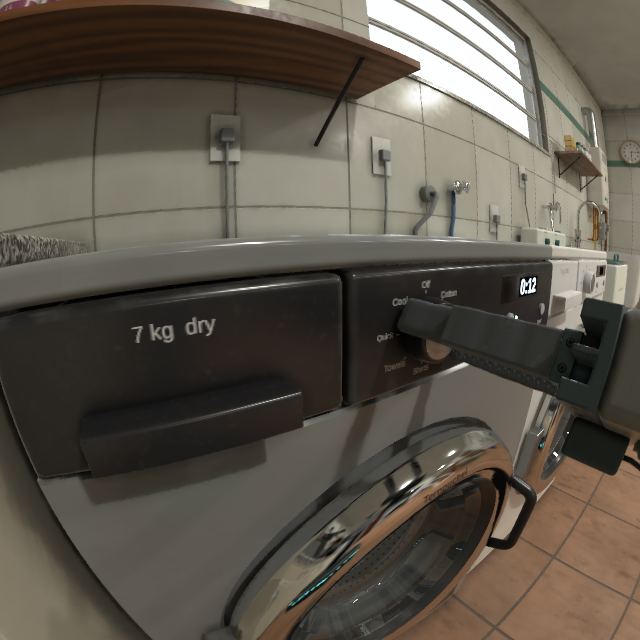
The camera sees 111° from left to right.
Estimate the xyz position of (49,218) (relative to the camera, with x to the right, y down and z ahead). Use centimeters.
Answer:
(-57.2, -21.5, 51.4)

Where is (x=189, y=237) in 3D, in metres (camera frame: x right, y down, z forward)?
(-0.294, -0.186, 0.692)

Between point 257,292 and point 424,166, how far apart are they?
1052mm

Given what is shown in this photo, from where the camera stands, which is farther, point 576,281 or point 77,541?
point 576,281

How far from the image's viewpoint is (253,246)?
0.578ft

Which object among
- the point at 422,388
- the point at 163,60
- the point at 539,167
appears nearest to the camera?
the point at 422,388

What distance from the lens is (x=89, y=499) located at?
0.489ft

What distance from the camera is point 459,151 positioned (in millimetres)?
1096

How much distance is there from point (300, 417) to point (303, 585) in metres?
0.156

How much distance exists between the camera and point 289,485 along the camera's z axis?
0.742ft

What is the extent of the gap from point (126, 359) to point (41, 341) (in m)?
0.048

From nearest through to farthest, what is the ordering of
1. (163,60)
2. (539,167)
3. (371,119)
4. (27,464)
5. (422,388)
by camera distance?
(27,464) < (422,388) < (163,60) < (371,119) < (539,167)

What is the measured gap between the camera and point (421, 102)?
3.140ft

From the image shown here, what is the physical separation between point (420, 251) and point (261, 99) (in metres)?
0.710

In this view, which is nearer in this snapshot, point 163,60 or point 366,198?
point 163,60

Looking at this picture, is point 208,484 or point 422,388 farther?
point 422,388

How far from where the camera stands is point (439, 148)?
1.036 m

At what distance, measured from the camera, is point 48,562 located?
5.24 inches

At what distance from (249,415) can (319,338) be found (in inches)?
2.70

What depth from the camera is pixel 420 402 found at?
0.285 metres

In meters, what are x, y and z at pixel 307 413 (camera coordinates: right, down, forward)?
(-0.008, 0.063, 0.216)

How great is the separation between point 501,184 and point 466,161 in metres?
0.302

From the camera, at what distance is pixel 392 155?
0.935m
